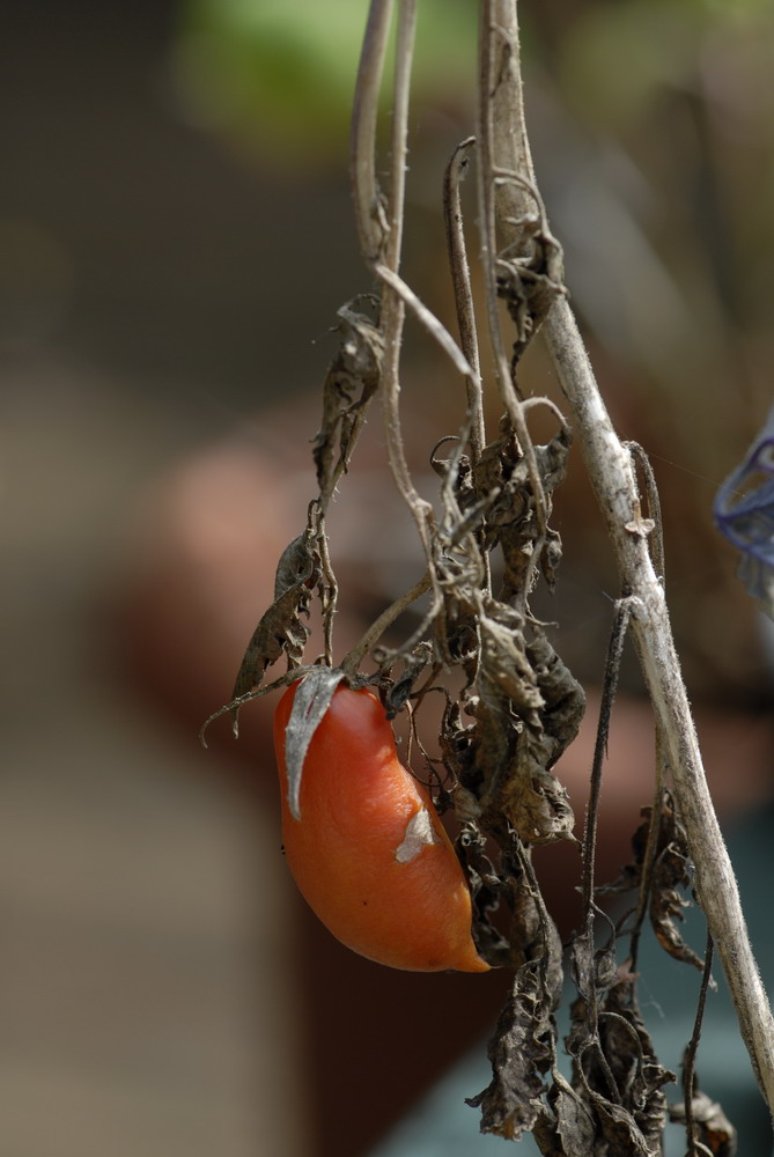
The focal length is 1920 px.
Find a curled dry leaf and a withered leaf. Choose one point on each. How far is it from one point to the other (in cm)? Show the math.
Curled dry leaf: at (347, 396), depth ≈ 31.8 cm
Withered leaf: at (543, 751), depth ≈ 32.2 cm
Offset in the image plane ≈ 6.8 cm
Depth offset = 32.2 − 31.8 = 0.4 cm
Distance = √(offset in the image plane² + depth offset²) = √(6.8² + 0.4²) = 6.8 cm
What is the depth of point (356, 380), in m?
0.318
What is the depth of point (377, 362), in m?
0.313
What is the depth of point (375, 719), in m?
0.337
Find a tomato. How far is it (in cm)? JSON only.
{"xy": [374, 844], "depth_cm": 33.1}
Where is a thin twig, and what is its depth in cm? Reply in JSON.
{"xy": [464, 292], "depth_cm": 33.0}
